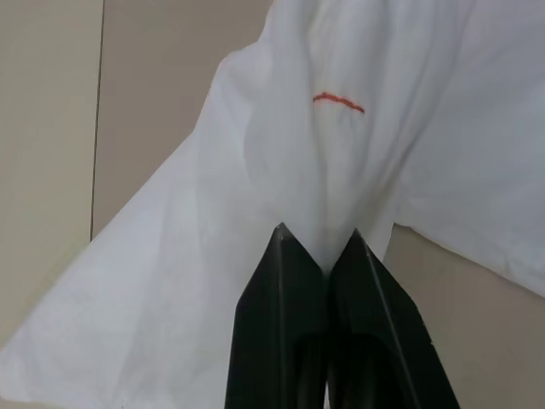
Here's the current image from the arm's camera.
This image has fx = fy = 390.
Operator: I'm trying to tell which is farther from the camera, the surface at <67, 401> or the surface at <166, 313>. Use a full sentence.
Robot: Given the surface at <67, 401> and the surface at <166, 313>, the farther one from the lens is the surface at <67, 401>.
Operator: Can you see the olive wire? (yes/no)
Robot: no
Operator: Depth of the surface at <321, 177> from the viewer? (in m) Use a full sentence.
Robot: The estimated depth of the surface at <321, 177> from the camera is 0.07 m.
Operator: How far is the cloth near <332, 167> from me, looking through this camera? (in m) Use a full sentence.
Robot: Seen from the camera, the cloth near <332, 167> lies at a depth of 0.07 m.
